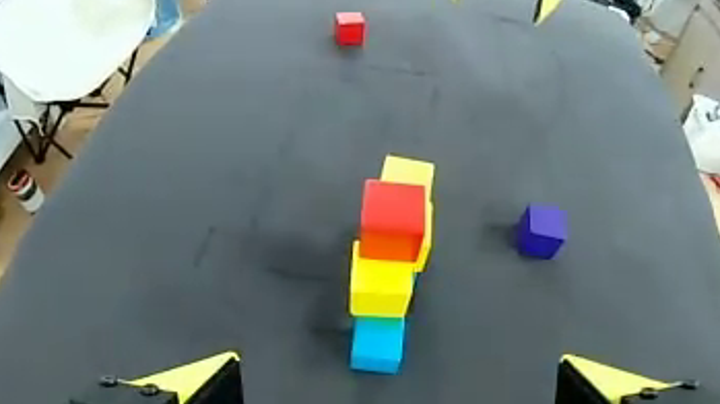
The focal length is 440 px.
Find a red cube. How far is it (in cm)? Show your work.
Position in the image: (393, 213)
Edge pixels: (388, 260), (396, 184)
Span in pixels = sqrt((396 - 388)^2 + (260 - 184)^2) = 76 px
Real span ≈ 3.8 cm
Distance = focal length * real span / span in pixels = 440 * 3.8 / 76 = 22.0 cm
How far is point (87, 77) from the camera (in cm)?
98.2
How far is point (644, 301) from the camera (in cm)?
32.8
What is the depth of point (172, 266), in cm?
29.8
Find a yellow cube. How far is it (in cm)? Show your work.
Position in the image: (380, 285)
Edge pixels: (350, 278), (412, 283)
Span in pixels = sqrt((412 - 350)^2 + (283 - 278)^2) = 62 px
Real span ≈ 3.1 cm
Distance = focal length * real span / span in pixels = 440 * 3.1 / 62 = 22.0 cm
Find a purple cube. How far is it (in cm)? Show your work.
Position in the image: (539, 236)
Edge pixels: (537, 256), (545, 205)
Span in pixels = sqrt((545 - 537)^2 + (256 - 205)^2) = 52 px
Real span ≈ 4.1 cm
Distance = focal length * real span / span in pixels = 440 * 4.1 / 52 = 34.7 cm
